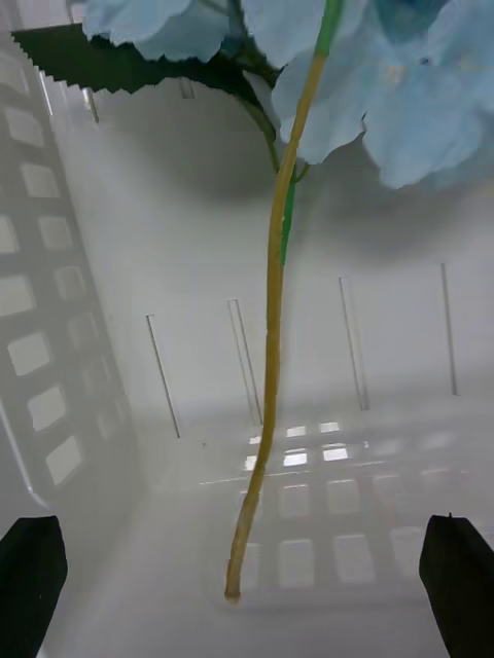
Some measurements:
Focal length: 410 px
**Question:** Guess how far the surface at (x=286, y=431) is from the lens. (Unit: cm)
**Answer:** ~23.1 cm

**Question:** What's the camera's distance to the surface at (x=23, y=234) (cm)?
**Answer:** ~17.7 cm

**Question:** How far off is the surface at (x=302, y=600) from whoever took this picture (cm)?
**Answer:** ~16.2 cm

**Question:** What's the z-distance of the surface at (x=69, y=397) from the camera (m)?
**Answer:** ~0.190 m

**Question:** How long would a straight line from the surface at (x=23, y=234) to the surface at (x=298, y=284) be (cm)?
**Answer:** ~13.2 cm

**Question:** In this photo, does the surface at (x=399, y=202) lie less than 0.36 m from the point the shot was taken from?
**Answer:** Yes

